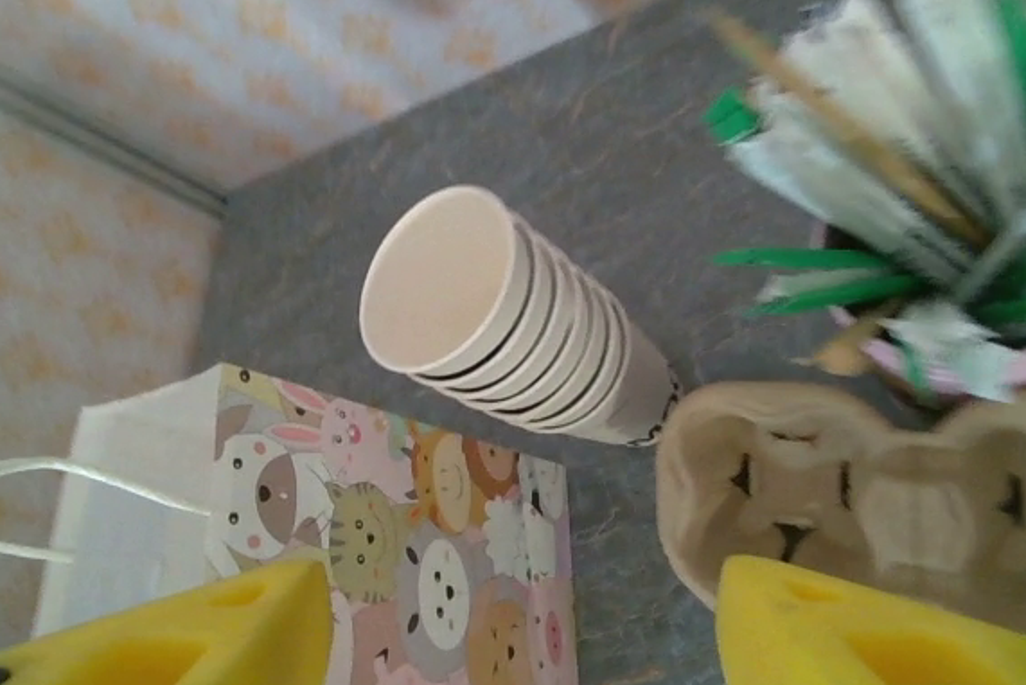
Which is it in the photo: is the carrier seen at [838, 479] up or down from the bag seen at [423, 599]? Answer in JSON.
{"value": "up"}
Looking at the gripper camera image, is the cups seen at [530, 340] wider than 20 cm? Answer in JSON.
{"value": false}
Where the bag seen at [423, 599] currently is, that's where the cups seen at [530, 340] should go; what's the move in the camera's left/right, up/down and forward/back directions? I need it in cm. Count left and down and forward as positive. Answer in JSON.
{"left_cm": 5.0, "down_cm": 12.3, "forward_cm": 2.8}
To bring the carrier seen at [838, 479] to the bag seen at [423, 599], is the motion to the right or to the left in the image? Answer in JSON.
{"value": "left"}
